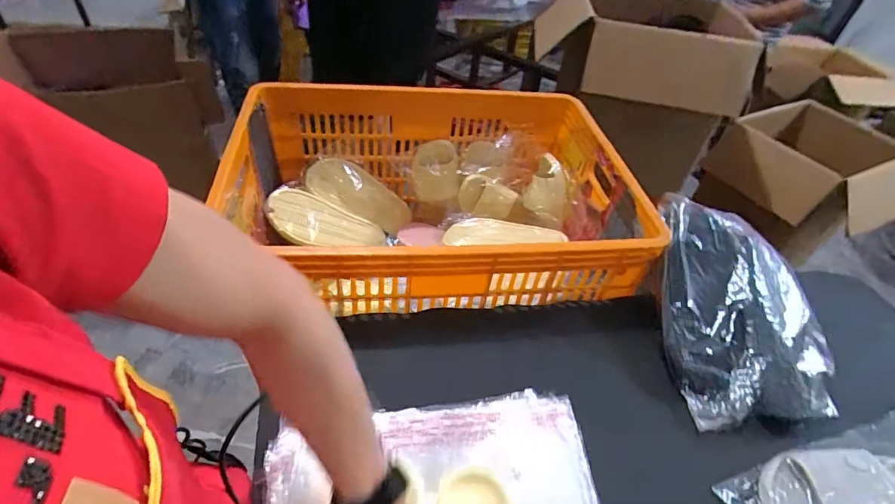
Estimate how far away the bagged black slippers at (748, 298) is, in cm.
64.9
